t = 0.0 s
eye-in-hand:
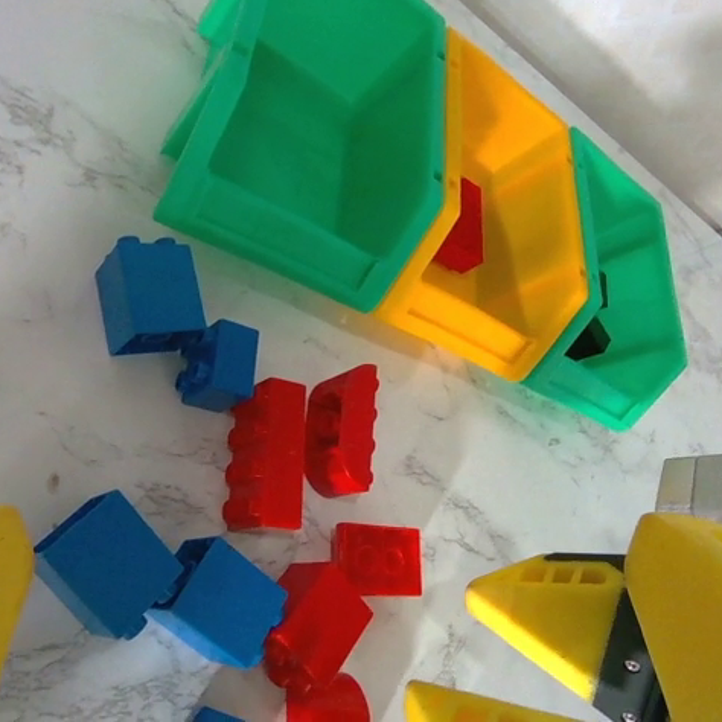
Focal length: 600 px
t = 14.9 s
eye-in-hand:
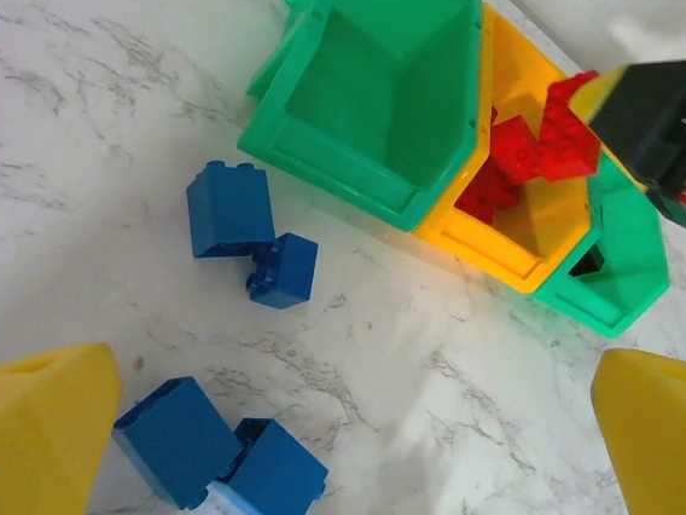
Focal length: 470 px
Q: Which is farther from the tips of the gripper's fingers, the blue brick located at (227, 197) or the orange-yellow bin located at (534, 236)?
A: The orange-yellow bin.
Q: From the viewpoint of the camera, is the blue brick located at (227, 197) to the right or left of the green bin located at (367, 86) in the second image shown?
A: Left.
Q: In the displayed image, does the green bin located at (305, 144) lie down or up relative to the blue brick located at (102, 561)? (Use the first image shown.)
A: Up.
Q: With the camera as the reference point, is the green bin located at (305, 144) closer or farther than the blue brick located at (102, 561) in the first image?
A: Farther.
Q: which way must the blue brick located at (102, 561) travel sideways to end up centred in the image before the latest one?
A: Right.
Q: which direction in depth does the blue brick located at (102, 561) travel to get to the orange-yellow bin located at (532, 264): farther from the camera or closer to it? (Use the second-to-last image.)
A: Farther.
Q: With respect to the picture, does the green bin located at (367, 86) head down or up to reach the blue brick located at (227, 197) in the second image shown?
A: Down.
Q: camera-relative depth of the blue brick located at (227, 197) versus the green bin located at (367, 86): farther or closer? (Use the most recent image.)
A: Closer.
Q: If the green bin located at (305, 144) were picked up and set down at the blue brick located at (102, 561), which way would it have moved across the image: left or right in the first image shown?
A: Left.
